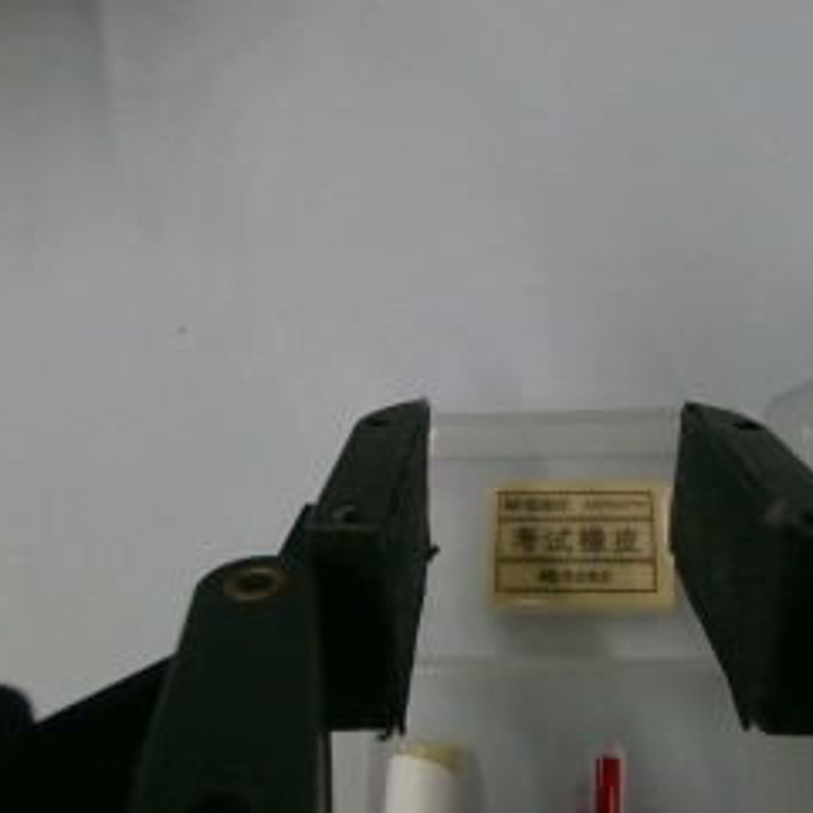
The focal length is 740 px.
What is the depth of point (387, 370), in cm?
15.9
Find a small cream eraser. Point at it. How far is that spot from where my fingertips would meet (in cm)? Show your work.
Where the fingertips would meet: pixel (537, 463), depth ~ 11.2 cm
Small cream eraser: pixel (577, 530), depth ~ 12.8 cm
Forward = object depth - fingertip depth = 12.8 - 11.2 = 1.6 cm
Right of the fingertips ~ 0.8 cm
Down from the fingertips ~ 1.3 cm
Total distance = sqrt(forward**2 + right**2 + down**2) = sqrt(1.6**2 + 0.8**2 + 1.3**2) = 2.2 cm
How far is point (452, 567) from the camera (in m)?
0.142
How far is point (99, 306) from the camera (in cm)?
17.3
